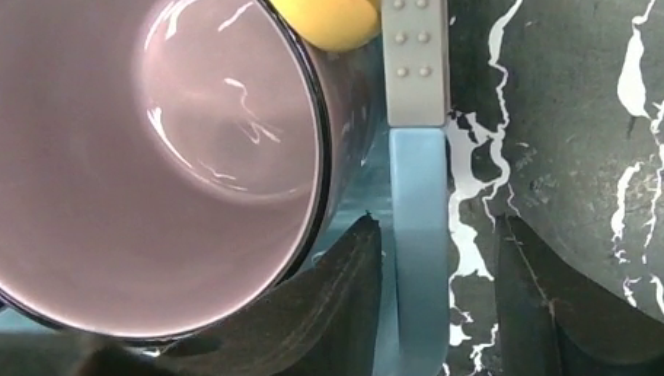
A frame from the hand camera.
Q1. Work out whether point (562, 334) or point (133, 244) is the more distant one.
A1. point (133, 244)

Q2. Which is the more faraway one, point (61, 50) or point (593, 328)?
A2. point (61, 50)

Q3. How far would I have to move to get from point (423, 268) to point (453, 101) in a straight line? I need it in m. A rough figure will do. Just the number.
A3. 0.08

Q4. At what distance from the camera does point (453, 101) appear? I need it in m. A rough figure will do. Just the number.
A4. 0.20

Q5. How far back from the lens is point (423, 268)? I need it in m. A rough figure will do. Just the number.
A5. 0.14

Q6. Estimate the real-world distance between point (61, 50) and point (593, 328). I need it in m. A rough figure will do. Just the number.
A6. 0.13

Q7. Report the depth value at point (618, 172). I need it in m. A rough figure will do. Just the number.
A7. 0.19

